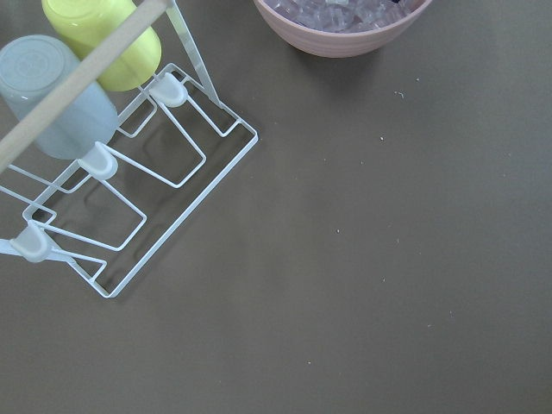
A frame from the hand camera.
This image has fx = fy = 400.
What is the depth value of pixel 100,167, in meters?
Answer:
0.268
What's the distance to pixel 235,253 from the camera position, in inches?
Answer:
16.2
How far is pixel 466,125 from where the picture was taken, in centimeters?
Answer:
42.8
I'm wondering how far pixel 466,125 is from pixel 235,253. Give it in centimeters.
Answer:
27.9
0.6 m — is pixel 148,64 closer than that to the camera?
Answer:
Yes
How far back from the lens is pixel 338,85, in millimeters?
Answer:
442
